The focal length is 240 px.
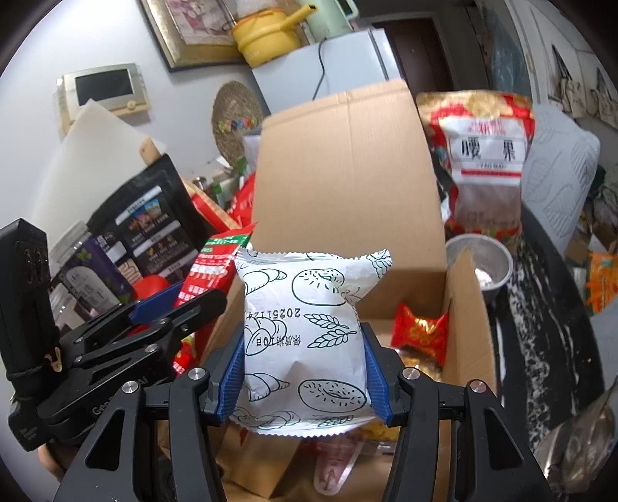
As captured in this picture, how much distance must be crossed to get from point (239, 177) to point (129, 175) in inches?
9.90

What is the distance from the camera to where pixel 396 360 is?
0.271 ft

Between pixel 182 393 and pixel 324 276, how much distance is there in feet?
0.234

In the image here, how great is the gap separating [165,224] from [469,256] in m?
0.335

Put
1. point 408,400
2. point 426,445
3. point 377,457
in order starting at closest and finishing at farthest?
point 426,445 < point 408,400 < point 377,457

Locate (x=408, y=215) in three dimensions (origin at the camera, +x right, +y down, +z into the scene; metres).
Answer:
(0.103, -0.048, 0.216)

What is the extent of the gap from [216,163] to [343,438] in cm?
70.8

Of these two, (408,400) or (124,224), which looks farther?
(124,224)

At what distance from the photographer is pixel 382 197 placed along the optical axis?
0.229 meters

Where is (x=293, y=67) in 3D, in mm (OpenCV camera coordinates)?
(-36, -683, 622)

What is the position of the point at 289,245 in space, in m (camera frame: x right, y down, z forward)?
(-0.017, -0.021, 0.273)

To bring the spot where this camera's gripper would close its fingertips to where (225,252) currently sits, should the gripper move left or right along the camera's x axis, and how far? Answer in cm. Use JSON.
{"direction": "left", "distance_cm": 5.8}

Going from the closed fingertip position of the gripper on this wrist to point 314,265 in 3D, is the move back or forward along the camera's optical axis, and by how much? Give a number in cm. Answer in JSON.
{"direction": "back", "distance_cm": 2.3}

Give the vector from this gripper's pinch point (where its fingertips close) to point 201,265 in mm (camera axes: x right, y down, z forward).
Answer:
(-80, -35, 43)

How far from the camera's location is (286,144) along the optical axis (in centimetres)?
29.6

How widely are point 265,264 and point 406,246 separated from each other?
15.6cm

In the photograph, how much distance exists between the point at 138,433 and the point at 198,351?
0.094 metres

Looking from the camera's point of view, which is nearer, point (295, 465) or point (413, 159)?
point (295, 465)

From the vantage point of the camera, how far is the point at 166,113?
0.455 metres

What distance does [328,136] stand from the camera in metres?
0.266

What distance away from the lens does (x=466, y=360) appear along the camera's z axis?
124mm

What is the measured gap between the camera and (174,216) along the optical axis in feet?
0.893

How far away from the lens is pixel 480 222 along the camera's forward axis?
249mm

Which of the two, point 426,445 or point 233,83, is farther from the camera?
point 233,83

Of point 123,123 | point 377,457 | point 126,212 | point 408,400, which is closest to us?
point 408,400

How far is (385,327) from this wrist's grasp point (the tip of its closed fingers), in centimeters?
17.2

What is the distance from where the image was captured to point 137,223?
10.25 inches
